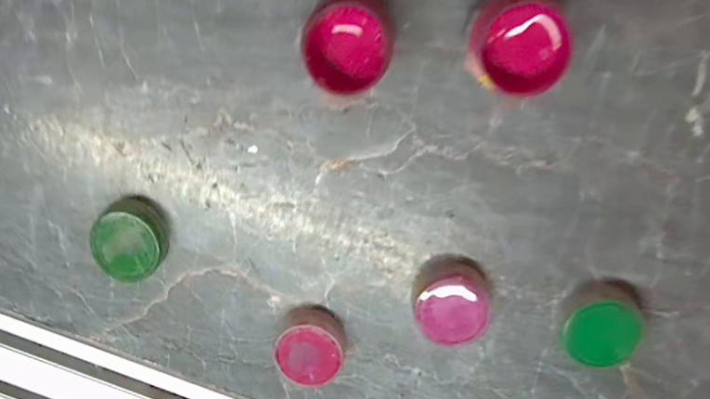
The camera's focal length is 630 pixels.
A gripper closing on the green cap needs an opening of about 3.8 centimeters.
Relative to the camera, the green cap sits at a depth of 27.9 centimeters.
